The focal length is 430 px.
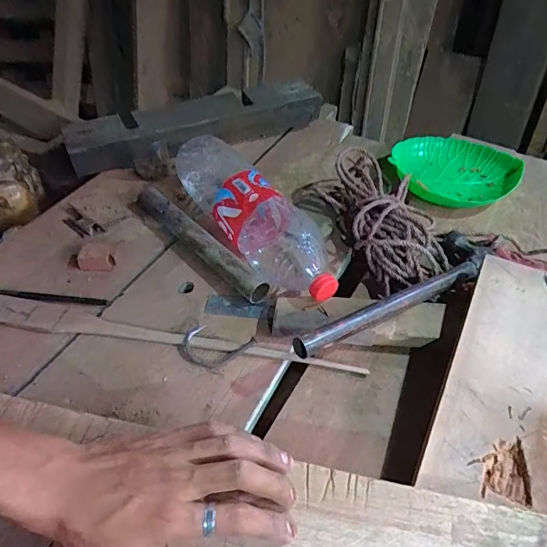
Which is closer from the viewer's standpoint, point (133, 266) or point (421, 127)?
point (133, 266)

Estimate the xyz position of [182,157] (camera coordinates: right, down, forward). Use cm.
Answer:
(-13.4, -17.1, 63.4)

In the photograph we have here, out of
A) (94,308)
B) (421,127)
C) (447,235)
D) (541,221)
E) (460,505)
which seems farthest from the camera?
(421,127)

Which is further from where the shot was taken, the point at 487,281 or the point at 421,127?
the point at 421,127

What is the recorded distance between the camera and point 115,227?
607mm

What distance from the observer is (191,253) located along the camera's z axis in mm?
571

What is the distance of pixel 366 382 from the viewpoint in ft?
1.447

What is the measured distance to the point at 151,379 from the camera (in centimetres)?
43.6

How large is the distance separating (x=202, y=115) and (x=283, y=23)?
283mm

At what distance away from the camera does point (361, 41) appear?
2.601 ft

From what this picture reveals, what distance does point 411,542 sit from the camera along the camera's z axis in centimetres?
30.0

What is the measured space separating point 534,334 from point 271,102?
0.550 meters

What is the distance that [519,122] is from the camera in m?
0.860

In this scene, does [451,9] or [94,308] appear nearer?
[94,308]

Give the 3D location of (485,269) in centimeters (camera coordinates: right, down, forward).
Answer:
(22.8, -0.4, 46.4)

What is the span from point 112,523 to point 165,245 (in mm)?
363

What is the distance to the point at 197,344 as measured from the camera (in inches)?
18.26

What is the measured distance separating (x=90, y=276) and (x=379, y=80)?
62.2 centimetres

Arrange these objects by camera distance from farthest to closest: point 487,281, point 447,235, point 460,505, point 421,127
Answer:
point 421,127 → point 447,235 → point 487,281 → point 460,505

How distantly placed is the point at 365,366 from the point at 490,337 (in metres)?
0.124

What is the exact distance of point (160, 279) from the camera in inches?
21.28

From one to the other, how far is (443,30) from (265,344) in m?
0.784

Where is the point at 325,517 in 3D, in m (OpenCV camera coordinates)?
(0.038, 0.177, 0.313)
